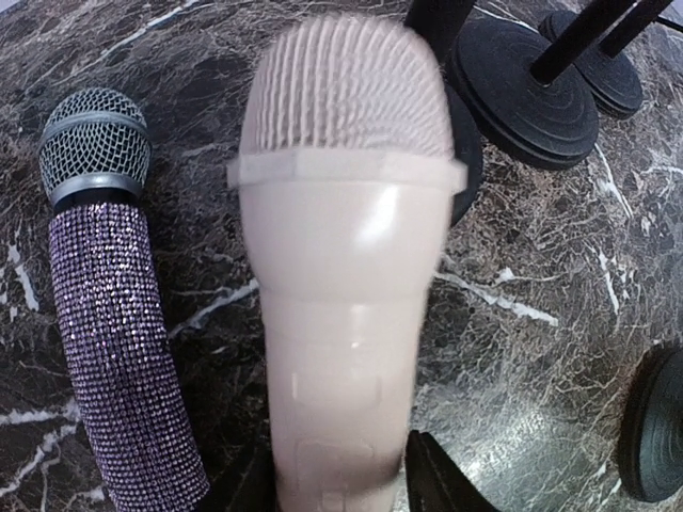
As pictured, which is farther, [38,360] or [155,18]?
[155,18]

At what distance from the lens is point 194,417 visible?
5.26 inches

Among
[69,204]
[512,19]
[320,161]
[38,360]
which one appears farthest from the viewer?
[512,19]

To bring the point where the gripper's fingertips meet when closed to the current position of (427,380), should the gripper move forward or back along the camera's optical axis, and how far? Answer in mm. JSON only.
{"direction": "forward", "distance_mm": 58}

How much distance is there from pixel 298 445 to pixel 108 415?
6.8 centimetres

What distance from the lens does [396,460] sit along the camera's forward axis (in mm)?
81

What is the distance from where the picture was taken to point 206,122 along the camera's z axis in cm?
16.4

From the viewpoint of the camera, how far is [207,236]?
0.15m

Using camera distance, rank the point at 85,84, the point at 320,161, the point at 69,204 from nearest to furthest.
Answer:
the point at 320,161 < the point at 69,204 < the point at 85,84

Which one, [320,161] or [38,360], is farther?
[38,360]

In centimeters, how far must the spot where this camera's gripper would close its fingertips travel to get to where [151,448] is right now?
6.3

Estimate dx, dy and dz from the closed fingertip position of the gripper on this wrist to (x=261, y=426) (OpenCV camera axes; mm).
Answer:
(-31, 15, 45)

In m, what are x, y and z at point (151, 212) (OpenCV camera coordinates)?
(-0.082, -0.020, 0.150)

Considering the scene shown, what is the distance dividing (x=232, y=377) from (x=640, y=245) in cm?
26.3

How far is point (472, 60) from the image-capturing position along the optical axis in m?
0.18

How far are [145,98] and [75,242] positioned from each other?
0.329ft

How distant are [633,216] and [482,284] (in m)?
0.15

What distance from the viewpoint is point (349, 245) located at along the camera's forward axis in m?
0.07

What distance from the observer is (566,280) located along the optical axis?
0.17m

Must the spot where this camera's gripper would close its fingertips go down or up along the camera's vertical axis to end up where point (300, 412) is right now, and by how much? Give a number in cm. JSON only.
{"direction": "up", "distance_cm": 2.0}

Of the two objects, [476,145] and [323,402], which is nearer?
[323,402]

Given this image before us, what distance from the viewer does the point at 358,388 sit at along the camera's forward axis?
0.07 m

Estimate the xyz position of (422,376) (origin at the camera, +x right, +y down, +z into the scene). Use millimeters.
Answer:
(39, 51, 151)

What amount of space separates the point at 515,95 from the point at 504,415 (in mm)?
171

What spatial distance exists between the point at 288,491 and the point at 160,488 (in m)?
0.05

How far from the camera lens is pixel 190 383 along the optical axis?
0.14 m

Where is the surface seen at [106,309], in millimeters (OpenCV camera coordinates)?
(-73, 17, 102)
